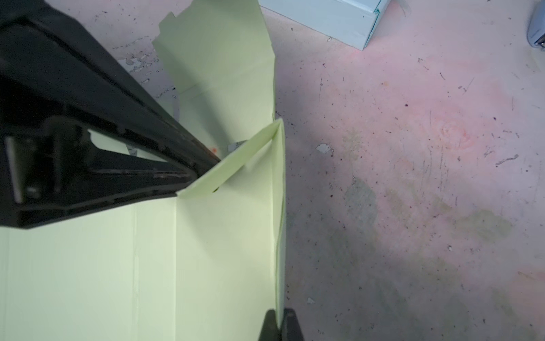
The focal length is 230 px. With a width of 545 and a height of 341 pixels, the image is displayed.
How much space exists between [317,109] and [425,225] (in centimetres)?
15.3

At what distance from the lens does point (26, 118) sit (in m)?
0.068

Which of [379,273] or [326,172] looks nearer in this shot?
[379,273]

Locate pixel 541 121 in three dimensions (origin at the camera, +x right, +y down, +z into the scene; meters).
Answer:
(0.294, -0.050, 0.249)

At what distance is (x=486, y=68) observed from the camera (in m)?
0.275

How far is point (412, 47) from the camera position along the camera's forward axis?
0.286 m

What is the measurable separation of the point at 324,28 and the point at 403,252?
0.251 m

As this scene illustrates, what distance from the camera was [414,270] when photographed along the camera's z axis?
0.199 m

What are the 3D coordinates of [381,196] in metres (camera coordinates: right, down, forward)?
(0.108, 0.025, 0.223)

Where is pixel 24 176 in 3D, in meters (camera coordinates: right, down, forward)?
(-0.085, 0.002, 0.081)

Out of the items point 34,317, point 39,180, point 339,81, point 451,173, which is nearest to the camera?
point 39,180

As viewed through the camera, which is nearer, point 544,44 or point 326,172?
point 326,172

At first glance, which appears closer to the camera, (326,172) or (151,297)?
(151,297)

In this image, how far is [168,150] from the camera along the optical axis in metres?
0.099

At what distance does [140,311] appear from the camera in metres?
0.152

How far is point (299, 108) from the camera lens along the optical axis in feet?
0.851

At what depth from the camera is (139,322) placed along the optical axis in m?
0.151

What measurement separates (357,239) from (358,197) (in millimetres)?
38

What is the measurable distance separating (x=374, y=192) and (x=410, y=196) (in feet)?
0.116

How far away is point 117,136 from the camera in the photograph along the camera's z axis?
8.3 cm

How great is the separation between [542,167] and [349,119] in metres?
0.201

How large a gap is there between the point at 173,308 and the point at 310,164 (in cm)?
16.4

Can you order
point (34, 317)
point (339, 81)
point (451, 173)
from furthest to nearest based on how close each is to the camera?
point (339, 81) > point (451, 173) > point (34, 317)
